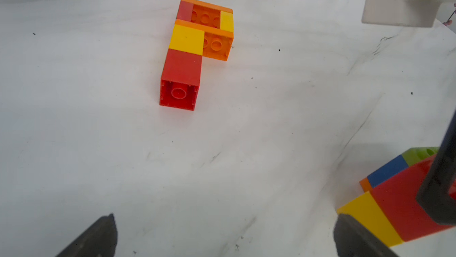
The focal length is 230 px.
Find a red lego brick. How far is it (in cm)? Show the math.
Location: (183, 65)
Opposite edges: (176, 107), (185, 52)
Size in pixels = sqrt((185 - 176)^2 + (107 - 52)^2) = 56 px
Real size: about 4.7 cm
Depth = focal length * real size / size in pixels = 230 * 4.7 / 56 = 19.3 cm
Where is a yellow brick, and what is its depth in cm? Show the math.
Location: (187, 39)
Opposite edges: (171, 35), (203, 43)
Size in pixels = sqrt((203 - 171)^2 + (43 - 35)^2) = 33 px
Real size: about 3.1 cm
Depth = focal length * real size / size in pixels = 230 * 3.1 / 33 = 21.6 cm
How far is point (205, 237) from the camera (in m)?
0.150
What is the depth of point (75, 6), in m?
0.260
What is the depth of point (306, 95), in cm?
26.7
